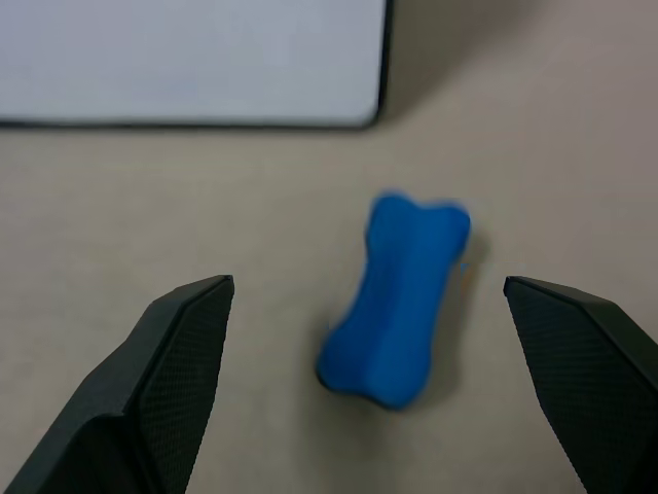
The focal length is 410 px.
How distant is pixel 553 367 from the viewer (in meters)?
0.08

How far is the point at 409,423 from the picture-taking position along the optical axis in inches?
4.59

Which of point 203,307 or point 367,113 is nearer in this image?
point 203,307

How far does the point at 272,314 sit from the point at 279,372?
20 mm

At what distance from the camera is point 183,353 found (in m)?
0.07

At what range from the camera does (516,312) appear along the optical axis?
9.2 centimetres

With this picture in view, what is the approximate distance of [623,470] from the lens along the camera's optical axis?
6.2cm

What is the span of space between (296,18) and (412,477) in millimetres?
163

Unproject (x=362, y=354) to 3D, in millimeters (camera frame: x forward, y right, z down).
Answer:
(125, 12, 33)

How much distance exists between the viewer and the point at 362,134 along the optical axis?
0.588 ft

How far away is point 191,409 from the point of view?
0.07 meters

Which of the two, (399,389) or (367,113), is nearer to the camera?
(399,389)

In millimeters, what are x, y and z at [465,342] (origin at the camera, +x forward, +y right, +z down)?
(131, 46, 31)

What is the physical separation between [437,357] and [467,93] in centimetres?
13.1

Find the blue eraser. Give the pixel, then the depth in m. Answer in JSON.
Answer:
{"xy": [397, 297], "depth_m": 0.132}

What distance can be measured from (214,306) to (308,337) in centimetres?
5.1

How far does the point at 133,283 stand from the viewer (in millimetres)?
145

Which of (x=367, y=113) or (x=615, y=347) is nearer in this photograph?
(x=615, y=347)
